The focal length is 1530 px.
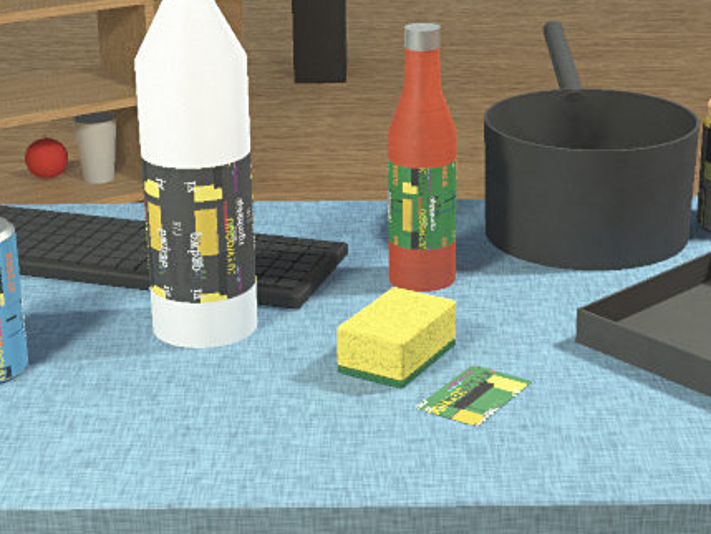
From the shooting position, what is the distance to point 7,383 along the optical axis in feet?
3.914

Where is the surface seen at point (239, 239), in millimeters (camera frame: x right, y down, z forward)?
(-94, -22, 1230)

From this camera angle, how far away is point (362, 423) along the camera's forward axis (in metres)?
1.126

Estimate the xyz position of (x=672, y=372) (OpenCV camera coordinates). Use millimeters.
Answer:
(243, 81, 1179)

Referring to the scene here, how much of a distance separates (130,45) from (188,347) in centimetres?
142.5

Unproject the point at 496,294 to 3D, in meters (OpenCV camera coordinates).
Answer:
(0.123, 0.024, 1.341)

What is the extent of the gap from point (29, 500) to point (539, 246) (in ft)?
1.834

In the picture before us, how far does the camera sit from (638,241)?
1381 mm

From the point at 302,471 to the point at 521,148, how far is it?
437 mm

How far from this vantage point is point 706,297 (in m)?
1.320

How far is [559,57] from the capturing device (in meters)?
1.588

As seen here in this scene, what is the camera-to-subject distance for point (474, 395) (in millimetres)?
1163

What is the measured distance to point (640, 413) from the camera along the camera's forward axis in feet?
3.722

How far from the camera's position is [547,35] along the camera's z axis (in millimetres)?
1642

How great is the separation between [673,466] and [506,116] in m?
0.524

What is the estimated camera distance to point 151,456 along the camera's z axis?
1.085 meters
